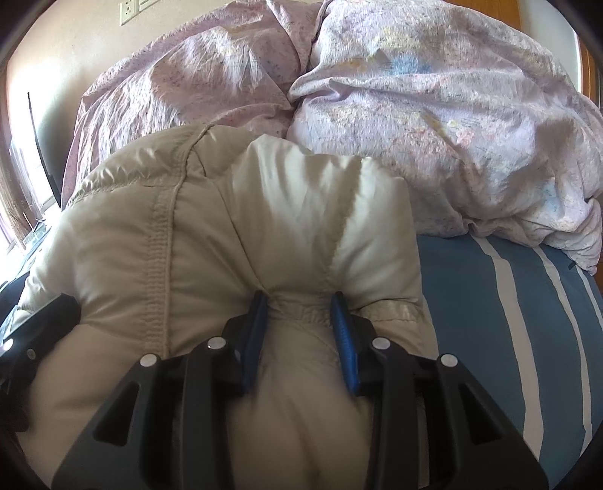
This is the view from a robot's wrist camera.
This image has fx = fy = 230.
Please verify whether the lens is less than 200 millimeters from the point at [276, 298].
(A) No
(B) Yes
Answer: (B)
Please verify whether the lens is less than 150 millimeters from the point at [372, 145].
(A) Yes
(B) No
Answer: (B)
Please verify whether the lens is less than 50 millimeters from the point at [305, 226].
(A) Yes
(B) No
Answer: (B)
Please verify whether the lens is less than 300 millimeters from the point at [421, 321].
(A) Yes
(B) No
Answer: (A)
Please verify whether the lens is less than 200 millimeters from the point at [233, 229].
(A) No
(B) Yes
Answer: (B)
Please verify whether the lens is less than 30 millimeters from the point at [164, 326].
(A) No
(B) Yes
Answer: (A)
